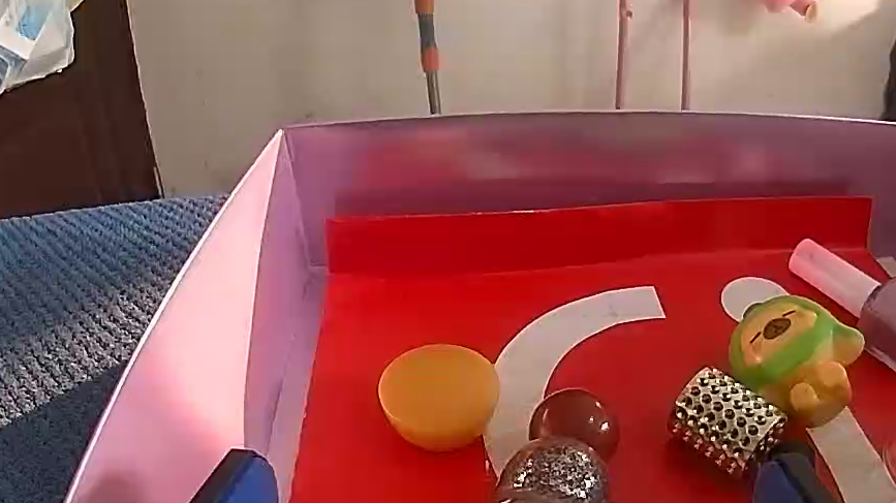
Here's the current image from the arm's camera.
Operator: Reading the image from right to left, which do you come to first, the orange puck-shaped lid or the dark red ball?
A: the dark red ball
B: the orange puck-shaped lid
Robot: A
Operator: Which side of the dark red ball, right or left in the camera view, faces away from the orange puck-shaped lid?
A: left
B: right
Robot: B
